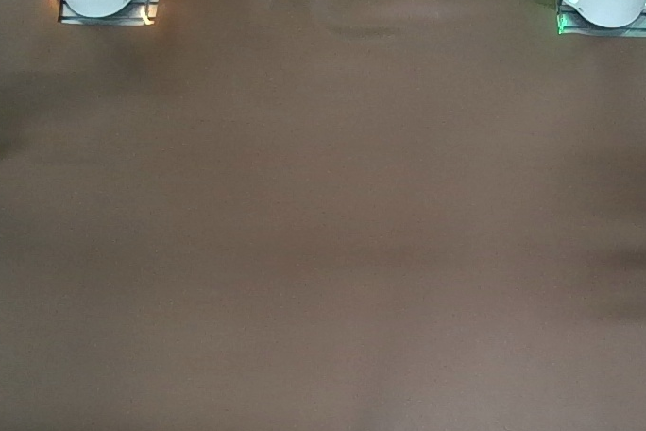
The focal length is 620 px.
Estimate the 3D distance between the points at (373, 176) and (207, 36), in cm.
45.1
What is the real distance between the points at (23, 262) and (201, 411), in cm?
42.0
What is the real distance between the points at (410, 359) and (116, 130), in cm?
69.8
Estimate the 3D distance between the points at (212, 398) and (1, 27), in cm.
87.0
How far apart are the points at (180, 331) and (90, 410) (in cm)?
18.8
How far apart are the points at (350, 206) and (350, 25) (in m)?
0.389
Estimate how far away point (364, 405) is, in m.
1.012
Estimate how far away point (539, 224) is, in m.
1.112
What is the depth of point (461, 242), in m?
1.101
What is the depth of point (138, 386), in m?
1.021
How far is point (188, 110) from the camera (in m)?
1.188
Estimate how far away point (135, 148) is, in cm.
116.2
